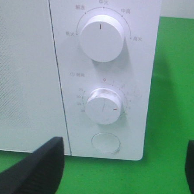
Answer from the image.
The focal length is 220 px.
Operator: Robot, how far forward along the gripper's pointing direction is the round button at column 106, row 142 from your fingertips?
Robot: Roughly 12.6 centimeters ahead of the tips.
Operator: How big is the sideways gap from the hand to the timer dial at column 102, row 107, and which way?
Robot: Close to 2.3 centimeters to the left.
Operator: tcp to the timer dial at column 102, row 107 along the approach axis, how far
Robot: Still 9.9 centimeters.
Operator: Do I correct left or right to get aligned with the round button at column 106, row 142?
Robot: Left, as far as I can tell.
